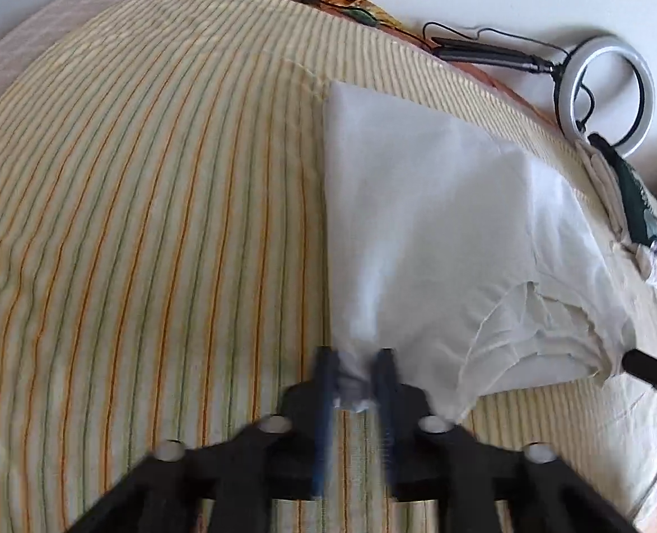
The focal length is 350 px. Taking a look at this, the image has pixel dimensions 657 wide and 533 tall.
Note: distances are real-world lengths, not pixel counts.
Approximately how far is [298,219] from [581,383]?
21.5cm

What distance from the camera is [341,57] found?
0.875 feet

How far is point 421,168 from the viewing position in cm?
16.9

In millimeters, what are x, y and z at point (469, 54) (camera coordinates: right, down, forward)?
(190, -297, 383)

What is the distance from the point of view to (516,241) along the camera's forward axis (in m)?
0.159

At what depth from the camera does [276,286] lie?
14.2 centimetres

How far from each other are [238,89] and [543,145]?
38.3cm

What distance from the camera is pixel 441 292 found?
132 millimetres

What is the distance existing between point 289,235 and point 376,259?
4.5 centimetres

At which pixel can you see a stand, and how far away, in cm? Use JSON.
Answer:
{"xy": [605, 85], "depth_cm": 41.8}

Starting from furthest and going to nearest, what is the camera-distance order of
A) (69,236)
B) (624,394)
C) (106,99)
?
(624,394)
(106,99)
(69,236)

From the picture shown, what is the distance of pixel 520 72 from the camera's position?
17.73 inches

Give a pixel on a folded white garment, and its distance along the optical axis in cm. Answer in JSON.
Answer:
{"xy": [439, 230], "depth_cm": 15.0}

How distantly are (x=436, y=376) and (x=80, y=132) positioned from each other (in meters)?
0.212

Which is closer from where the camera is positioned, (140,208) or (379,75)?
(140,208)

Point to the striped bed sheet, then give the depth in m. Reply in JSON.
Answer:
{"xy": [126, 253], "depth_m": 0.125}

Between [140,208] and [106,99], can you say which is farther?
[106,99]

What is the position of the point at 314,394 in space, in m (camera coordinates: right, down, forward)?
(-0.004, 0.035, 0.090)

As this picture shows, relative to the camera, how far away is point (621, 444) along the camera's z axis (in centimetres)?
17.2

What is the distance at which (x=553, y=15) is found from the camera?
13.39 inches
